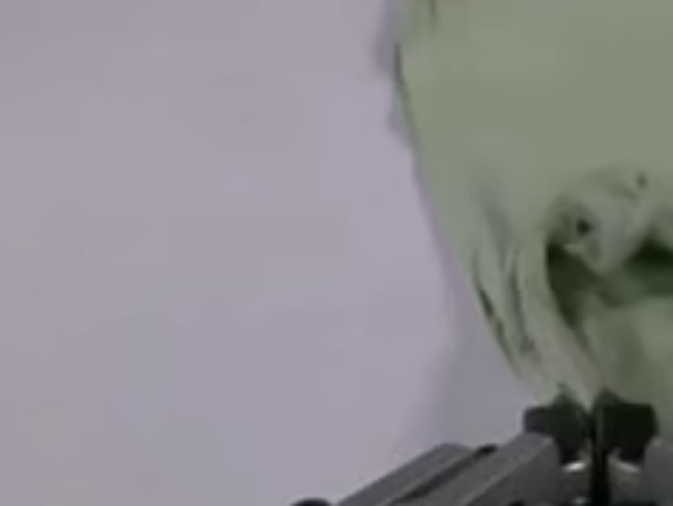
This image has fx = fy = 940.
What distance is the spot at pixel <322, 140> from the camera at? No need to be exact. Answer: The depth is 39 centimeters.
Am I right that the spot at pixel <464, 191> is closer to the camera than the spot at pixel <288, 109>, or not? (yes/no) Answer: yes
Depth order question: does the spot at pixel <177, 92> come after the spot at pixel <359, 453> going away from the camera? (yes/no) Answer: yes
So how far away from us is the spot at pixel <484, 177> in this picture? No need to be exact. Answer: It's about 34 centimeters away.
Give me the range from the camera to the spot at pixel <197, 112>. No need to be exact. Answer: Depth: 42 centimeters.
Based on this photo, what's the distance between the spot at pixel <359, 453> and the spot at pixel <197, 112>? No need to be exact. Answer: Approximately 21 centimeters.
